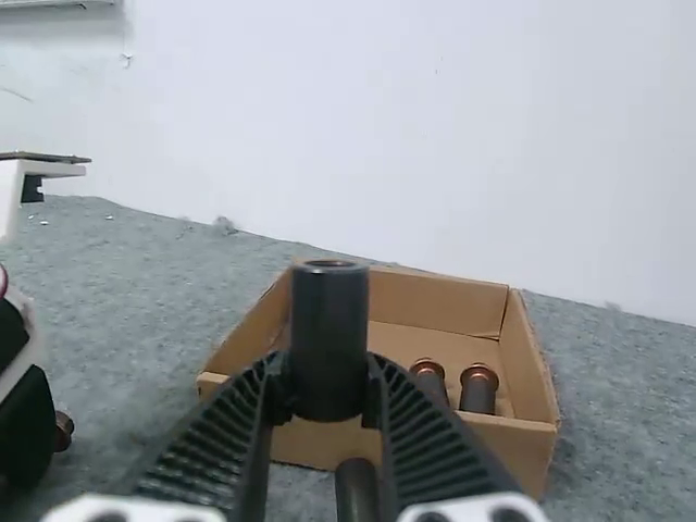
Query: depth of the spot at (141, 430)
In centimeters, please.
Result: I'd say 24.8 centimeters.
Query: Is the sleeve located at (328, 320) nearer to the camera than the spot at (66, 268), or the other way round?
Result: It looks like the sleeve located at (328, 320) is nearer.
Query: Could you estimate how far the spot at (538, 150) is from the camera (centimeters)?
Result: Looks like 41.5 centimeters.
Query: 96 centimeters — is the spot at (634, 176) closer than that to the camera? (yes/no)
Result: yes
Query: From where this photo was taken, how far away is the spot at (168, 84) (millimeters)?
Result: The spot at (168, 84) sits about 526 millimeters away.
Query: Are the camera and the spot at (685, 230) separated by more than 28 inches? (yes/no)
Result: no
